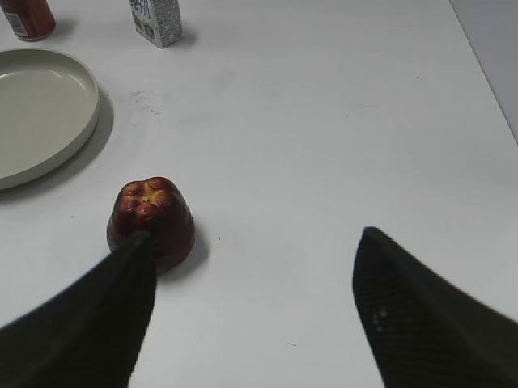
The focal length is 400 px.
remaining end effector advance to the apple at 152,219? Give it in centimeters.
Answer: ~16.7 cm
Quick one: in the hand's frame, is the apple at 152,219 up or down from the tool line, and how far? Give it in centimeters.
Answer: 8.1 cm down
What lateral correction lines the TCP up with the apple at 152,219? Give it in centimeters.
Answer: 7.7 cm to the left
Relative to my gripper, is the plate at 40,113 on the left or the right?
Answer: left
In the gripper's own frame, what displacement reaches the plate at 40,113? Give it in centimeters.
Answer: 24.9 cm to the left, 5.2 cm down, 37.1 cm forward
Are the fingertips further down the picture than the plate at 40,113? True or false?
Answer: true
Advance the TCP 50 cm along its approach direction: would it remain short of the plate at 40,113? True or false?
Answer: false
